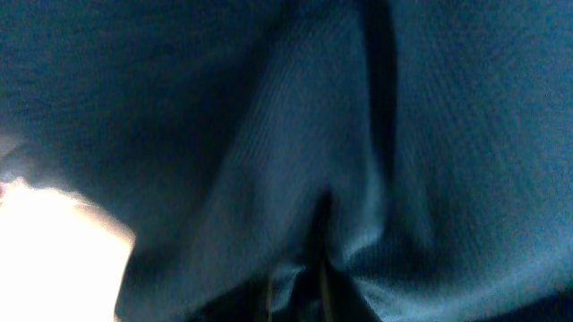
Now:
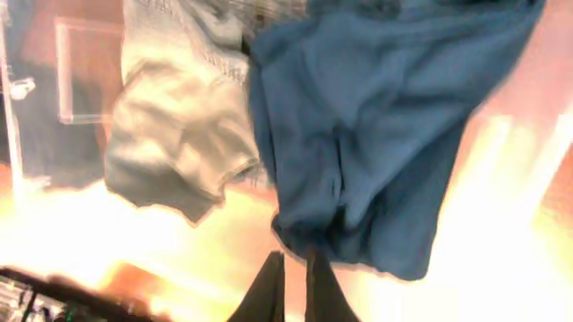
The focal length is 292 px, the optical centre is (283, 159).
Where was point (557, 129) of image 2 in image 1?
out of view
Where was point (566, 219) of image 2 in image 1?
out of view
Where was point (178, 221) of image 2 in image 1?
out of view
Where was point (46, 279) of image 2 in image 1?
out of view
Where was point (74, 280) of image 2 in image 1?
out of view
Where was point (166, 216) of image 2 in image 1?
out of view
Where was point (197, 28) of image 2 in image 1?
out of view
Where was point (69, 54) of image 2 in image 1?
out of view
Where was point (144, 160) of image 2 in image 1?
out of view
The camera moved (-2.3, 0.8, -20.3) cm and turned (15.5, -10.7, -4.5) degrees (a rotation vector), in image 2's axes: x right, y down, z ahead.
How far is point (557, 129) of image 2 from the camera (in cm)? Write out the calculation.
Same point in image 1: out of view, so can't triangulate
Depth by eye ≈ 26.3 cm
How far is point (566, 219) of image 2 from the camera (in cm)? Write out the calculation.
Same point in image 1: out of view, so can't triangulate
Depth by eye ≈ 27.8 cm
